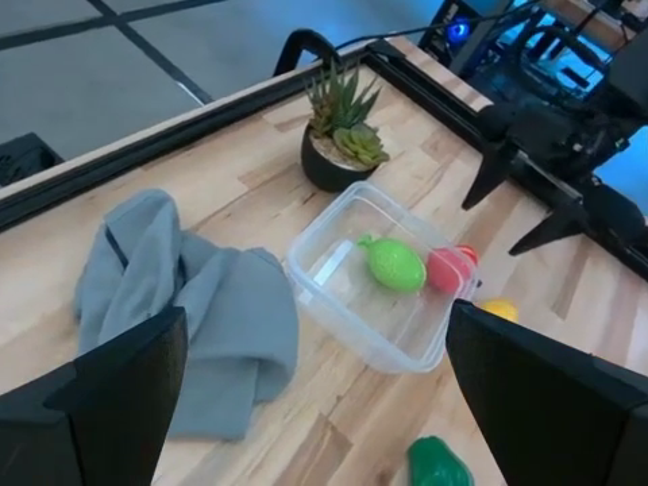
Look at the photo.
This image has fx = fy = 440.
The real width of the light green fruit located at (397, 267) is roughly 5.1 centimetres.
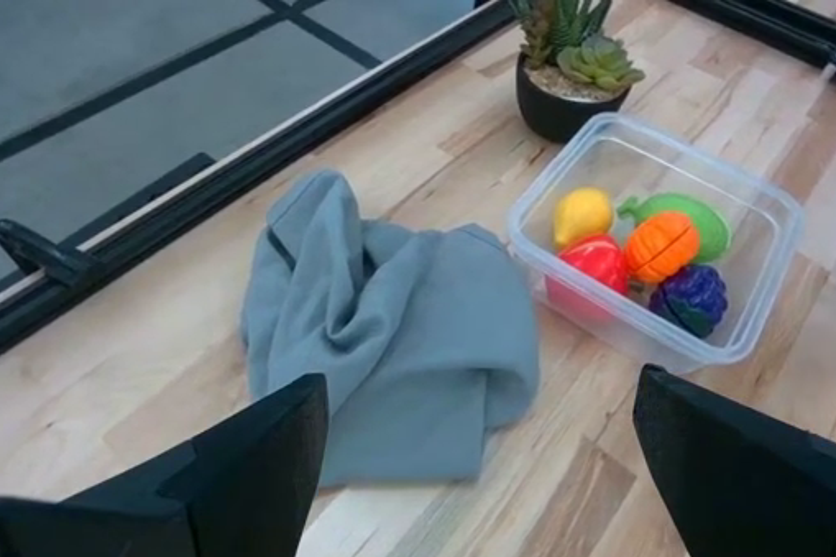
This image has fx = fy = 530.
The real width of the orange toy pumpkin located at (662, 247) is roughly 3.8 centimetres.
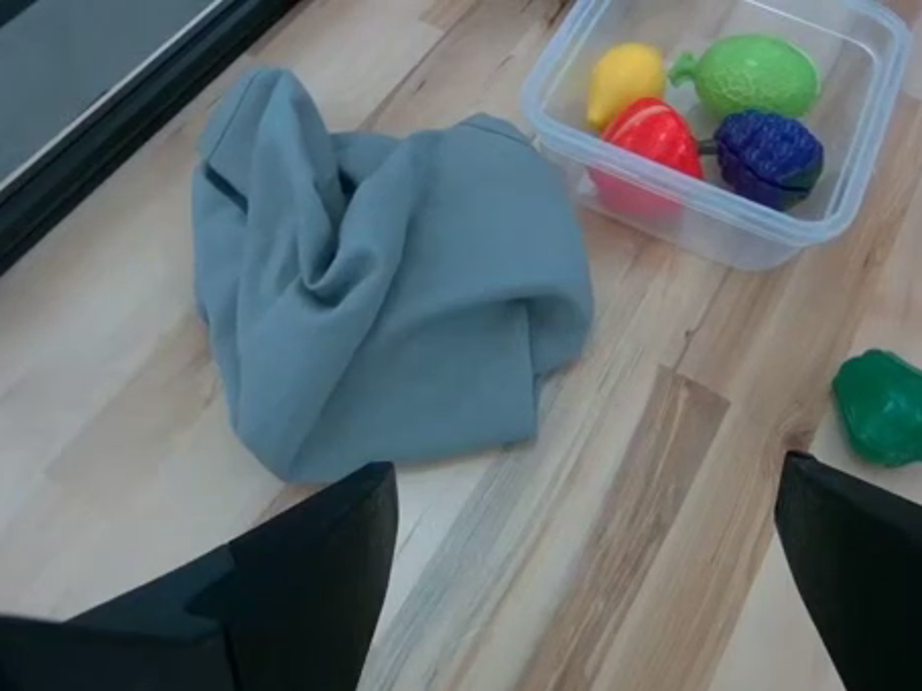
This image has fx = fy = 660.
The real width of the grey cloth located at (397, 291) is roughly 18.3 centimetres.
